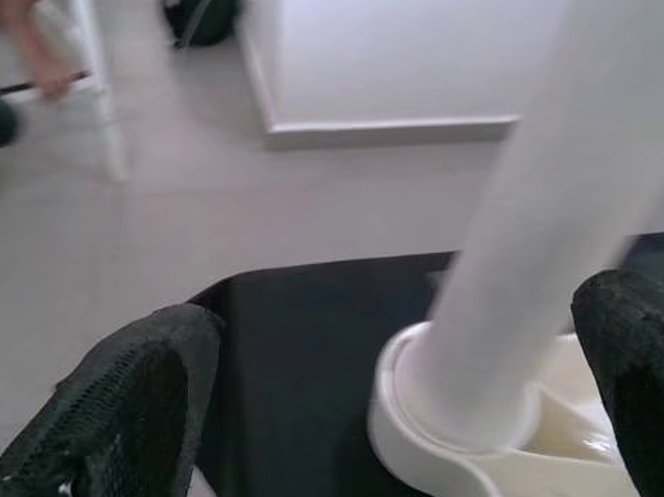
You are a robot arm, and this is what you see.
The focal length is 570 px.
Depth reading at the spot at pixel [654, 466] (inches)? 2.9 inches
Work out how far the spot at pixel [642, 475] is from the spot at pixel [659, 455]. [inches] 0.3 inches
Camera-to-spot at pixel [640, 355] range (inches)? 3.1 inches
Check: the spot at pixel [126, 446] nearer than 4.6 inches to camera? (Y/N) Y
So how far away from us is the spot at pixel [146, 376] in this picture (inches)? 3.0 inches
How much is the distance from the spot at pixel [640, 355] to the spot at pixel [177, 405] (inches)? 2.6 inches
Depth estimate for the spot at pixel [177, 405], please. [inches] 3.3 inches
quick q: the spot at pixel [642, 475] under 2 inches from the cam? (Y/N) N
